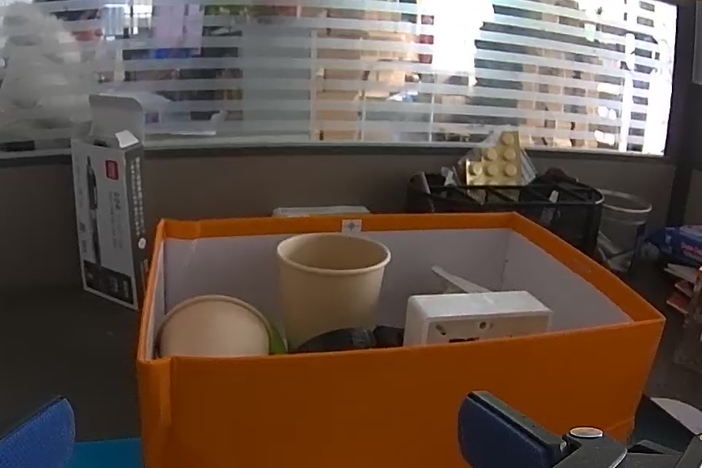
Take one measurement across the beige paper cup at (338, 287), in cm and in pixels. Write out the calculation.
Actual size: about 6.4 cm
Opposite edges: (280, 292), (380, 285)
Size in the image = sqrt((380 - 280)^2 + (292 - 285)^2) = 100 px
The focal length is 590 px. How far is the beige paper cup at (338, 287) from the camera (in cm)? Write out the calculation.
Distance from the camera = focal length * actual size / size in the image = 590 * 6.4 / 100 = 37.8 cm
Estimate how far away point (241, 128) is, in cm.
54.5
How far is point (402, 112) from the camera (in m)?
0.563
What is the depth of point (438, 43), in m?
0.543
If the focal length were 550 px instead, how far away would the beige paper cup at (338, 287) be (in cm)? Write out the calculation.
Distance from the camera = focal length * actual size / size in the image = 550 * 6.4 / 100 = 35.2 cm
